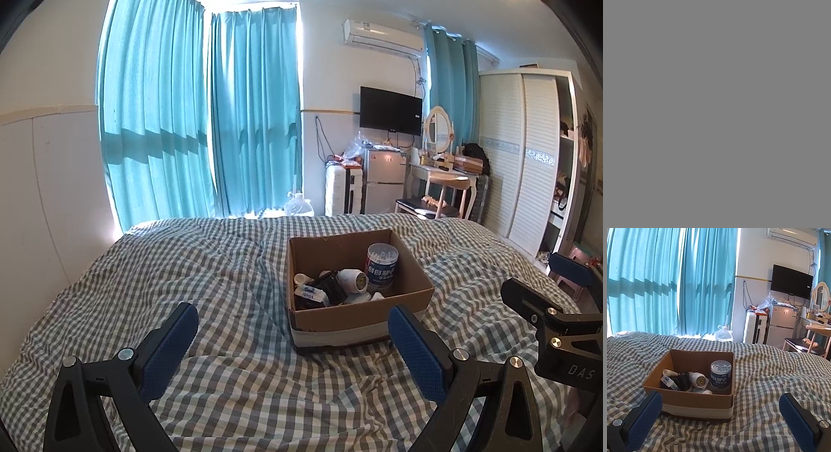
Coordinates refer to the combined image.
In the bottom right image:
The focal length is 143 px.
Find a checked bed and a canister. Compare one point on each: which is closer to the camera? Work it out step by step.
Checked bed: pixel (768, 451), depth ≈ 19.7 cm
Canister: pixel (720, 374), depth ≈ 38.7 cm
Comparison: 19.7 < 38.7
Closer: checked bed
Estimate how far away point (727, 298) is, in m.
2.25
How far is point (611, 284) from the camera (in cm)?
78.0
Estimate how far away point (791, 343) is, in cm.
155.1
